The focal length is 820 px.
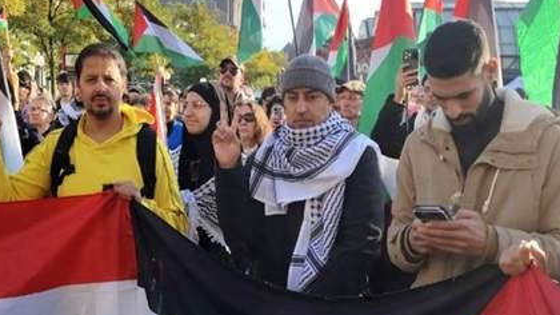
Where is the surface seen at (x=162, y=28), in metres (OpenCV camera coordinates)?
(-1.52, -1.65, 10.50)

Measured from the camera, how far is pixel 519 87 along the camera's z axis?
8.44 m

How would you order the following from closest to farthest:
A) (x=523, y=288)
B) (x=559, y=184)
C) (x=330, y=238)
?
(x=523, y=288) → (x=559, y=184) → (x=330, y=238)

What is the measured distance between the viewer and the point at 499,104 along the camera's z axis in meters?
2.85

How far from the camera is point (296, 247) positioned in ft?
11.2

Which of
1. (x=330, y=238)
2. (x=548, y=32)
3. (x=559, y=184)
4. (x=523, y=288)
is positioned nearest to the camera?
(x=523, y=288)

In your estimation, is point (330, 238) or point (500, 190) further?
point (330, 238)

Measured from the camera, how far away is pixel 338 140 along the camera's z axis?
11.4 ft

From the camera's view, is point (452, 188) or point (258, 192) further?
point (258, 192)

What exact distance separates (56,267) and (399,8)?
15.8 ft

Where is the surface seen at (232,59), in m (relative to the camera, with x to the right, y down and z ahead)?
(-0.46, -0.94, 7.87)

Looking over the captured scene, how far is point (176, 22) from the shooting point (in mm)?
60611

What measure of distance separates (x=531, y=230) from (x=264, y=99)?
567cm

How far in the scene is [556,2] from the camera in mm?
6399

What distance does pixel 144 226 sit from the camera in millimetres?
3087

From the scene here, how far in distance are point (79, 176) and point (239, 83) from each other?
392 cm

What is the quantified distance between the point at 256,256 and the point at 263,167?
39 cm

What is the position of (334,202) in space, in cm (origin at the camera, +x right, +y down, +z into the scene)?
(22, 19, 339)

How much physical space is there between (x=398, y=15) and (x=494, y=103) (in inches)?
171

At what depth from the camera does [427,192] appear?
2.91 meters

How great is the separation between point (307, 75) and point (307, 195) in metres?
0.52

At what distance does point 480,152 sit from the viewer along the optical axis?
9.20 feet

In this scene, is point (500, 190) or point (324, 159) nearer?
point (500, 190)
